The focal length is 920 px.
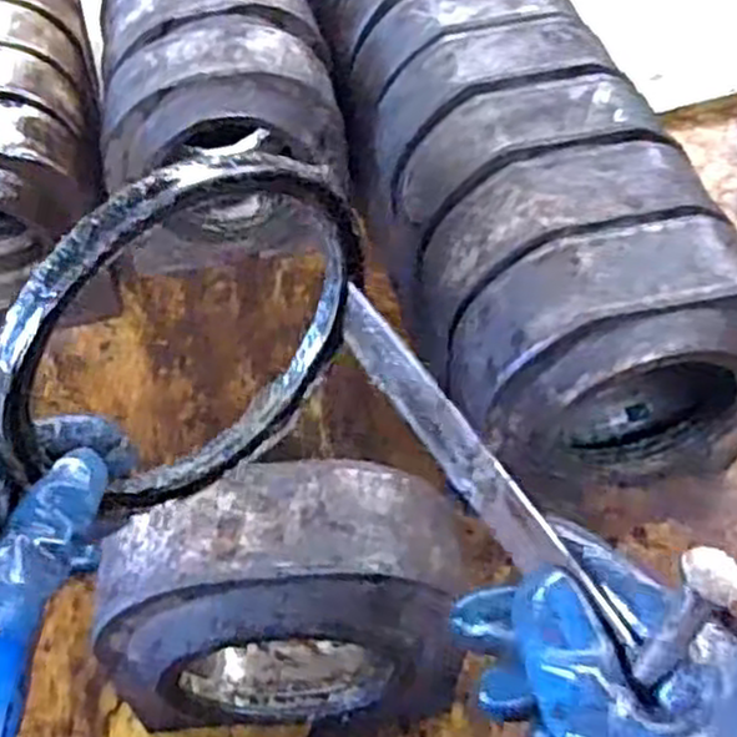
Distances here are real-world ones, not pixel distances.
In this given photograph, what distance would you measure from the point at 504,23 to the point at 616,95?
15.7 cm

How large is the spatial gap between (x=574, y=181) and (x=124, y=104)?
0.488m

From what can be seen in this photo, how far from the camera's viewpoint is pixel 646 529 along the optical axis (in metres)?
1.003

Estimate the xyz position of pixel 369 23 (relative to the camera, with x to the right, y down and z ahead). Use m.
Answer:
(0.000, -0.416, 1.093)

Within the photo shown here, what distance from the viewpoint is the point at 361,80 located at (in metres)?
1.093

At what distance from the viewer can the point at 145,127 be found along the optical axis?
38.76 inches

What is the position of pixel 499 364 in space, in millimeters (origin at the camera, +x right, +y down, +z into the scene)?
(111, -5, 821)

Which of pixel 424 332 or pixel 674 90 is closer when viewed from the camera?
pixel 424 332

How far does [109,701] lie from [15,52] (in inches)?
29.21

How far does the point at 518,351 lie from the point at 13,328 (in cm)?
52.7

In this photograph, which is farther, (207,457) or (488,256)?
(488,256)

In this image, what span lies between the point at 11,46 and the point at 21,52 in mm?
18

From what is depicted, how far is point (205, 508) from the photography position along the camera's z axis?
26.06 inches

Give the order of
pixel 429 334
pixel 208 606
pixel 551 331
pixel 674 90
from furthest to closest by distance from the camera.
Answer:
1. pixel 674 90
2. pixel 429 334
3. pixel 551 331
4. pixel 208 606

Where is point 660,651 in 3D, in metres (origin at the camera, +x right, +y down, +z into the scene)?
(0.098, 0.096, 0.336)

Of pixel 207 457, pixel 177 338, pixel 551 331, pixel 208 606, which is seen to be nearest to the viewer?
pixel 207 457

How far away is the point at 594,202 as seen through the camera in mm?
849

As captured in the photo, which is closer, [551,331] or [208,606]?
[208,606]

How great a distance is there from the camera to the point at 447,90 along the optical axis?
96.9 cm

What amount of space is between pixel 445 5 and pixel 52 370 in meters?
0.636

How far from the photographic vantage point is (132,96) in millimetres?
979

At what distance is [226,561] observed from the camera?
2.093ft

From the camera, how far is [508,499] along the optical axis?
0.408 meters
